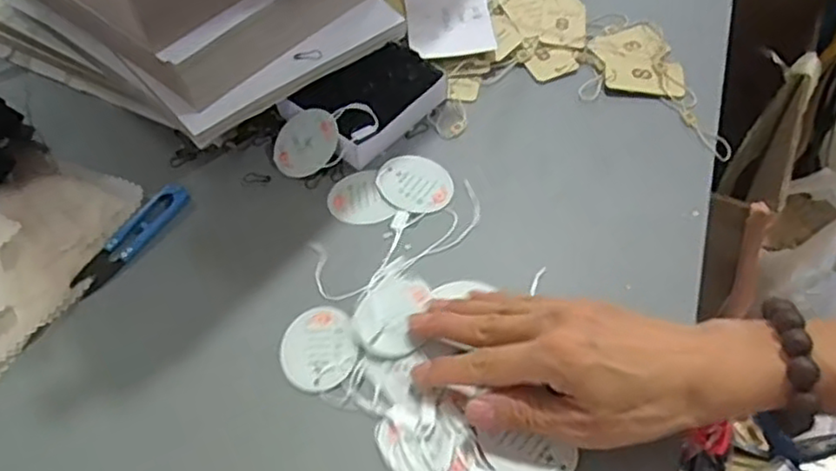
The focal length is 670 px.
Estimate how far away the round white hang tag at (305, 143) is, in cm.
51.5
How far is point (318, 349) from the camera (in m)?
0.424
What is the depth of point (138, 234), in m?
0.479
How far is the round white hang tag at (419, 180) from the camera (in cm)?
50.2
